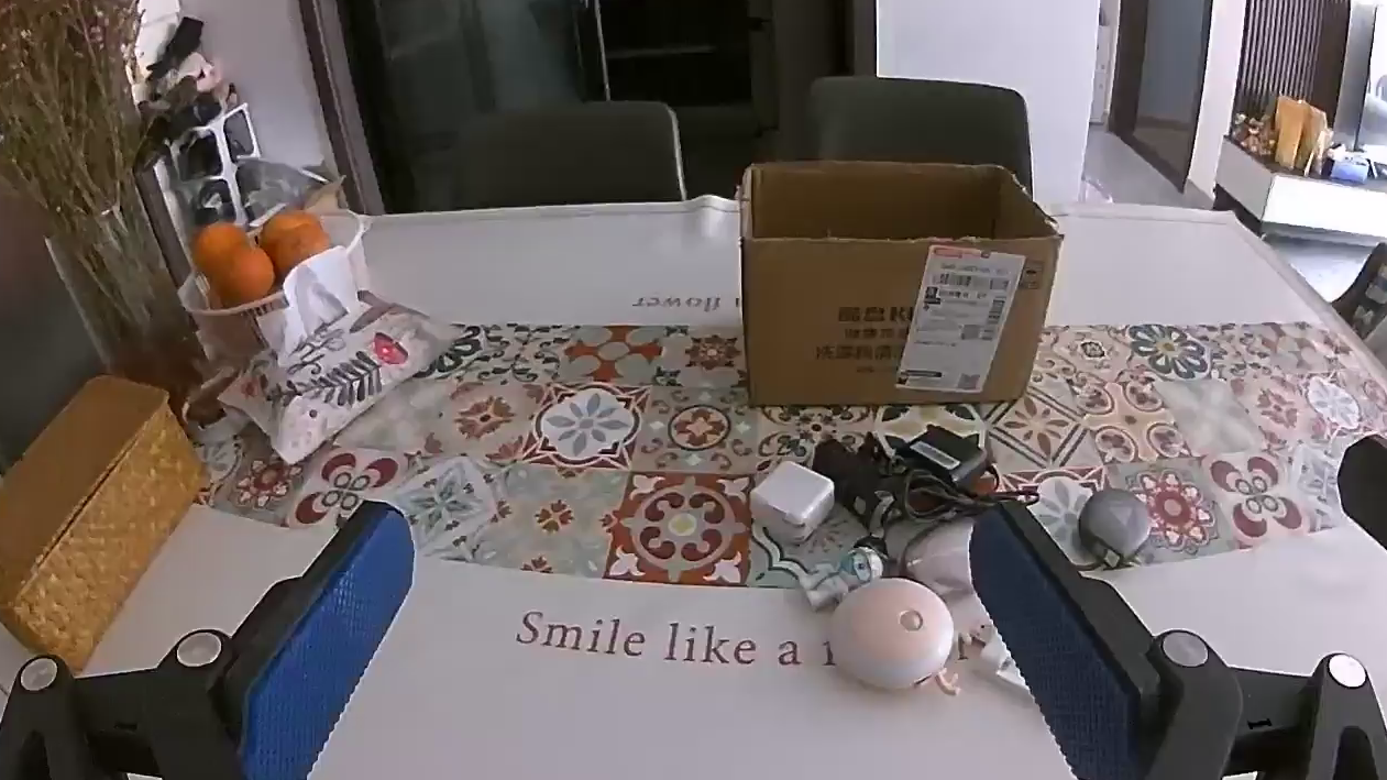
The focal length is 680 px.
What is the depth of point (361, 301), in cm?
61.0
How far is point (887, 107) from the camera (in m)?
0.992
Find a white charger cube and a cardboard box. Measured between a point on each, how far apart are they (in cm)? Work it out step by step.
White charger cube: at (793, 498), depth ≈ 42.6 cm
Cardboard box: at (884, 279), depth ≈ 46.4 cm
Gap across the image ≈ 16.0 cm
Depth gap = 46.4 - 42.6 = 3.8 cm
Straight-line distance = √(gap across the image² + depth gap²) = √(16.0² + 3.8²) = 16.4 cm
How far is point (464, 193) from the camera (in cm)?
101.2
